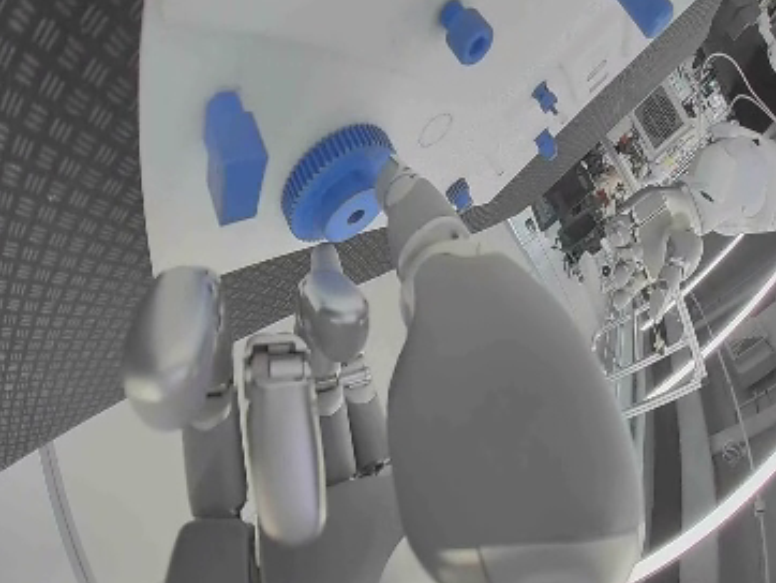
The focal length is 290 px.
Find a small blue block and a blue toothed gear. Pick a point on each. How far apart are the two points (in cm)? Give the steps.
Small blue block: pixel (234, 146), depth ≈ 6.3 cm
Blue toothed gear: pixel (331, 193), depth ≈ 12.2 cm
Gap in the image plane ≈ 1.2 cm
Depth gap = 12.2 - 6.3 = 5.9 cm
Total distance = √(gap in the image plane² + depth gap²) = √(1.2² + 5.9²) = 6.0 cm
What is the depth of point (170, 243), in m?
0.10
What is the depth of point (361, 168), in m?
0.12
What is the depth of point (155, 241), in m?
0.09
